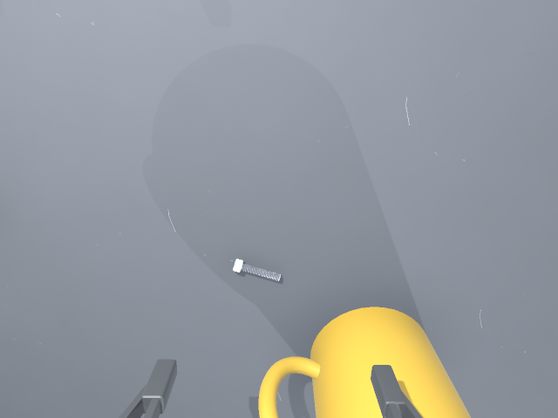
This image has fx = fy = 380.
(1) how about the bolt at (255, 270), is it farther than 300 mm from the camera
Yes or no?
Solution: no
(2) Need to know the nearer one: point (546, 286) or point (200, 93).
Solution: point (200, 93)
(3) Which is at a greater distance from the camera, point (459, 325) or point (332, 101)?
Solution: point (459, 325)
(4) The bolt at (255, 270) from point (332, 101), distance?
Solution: approx. 112 mm
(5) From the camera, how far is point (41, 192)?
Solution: approx. 231 mm
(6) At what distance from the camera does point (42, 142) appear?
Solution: approx. 221 mm
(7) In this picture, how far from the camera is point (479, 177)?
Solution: approx. 227 mm
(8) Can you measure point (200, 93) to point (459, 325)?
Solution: approx. 226 mm
